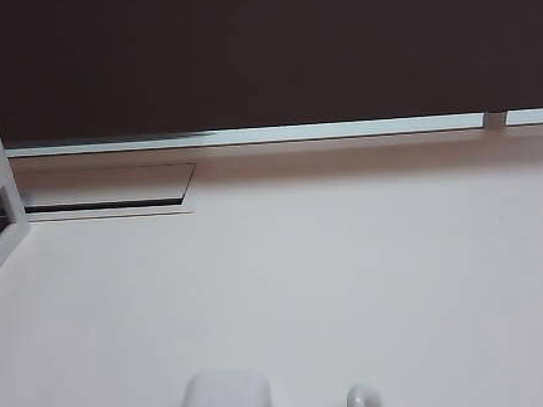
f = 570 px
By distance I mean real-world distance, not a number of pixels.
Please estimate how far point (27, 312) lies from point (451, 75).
0.440m
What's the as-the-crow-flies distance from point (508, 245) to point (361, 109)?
0.234m
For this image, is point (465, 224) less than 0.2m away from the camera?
no
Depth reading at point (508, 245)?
0.415m
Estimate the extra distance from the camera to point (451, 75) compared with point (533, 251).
0.167m
